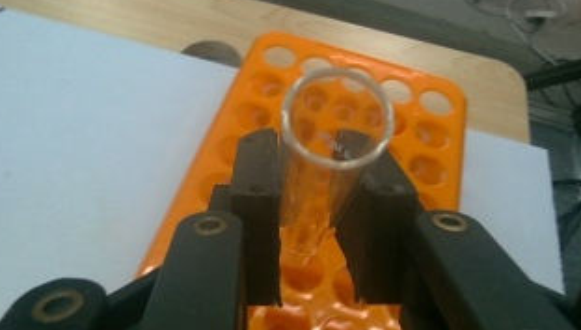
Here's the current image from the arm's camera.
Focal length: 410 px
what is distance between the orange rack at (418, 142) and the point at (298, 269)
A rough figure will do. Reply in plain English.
roughly 90 millimeters
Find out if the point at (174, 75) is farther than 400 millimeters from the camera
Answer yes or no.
No
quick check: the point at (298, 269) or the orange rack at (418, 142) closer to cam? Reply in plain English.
The point at (298, 269) is closer to the camera.
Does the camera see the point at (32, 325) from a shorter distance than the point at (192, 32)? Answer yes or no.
Yes
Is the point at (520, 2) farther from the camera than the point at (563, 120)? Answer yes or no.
Yes
